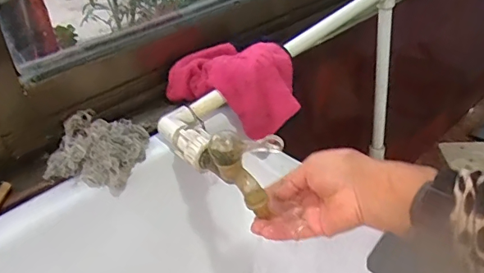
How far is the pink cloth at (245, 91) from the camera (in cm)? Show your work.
Endpoints: (165, 92), (292, 92)
Actual size ≈ 16.8 cm
Size in the image = 292 − 165 = 127 px
Focal length ≈ 470 px
Depth = focal length × actual size / size in the image = 470 × 16.8 / 127 = 62.2 cm
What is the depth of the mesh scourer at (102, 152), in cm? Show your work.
Endpoints: (62, 137), (144, 160)
Actual size ≈ 9.5 cm
Size in the image = √((144 − 62)² + (160 − 137)²) = 85 px
Depth = focal length × actual size / size in the image = 470 × 9.5 / 85 = 52.5 cm
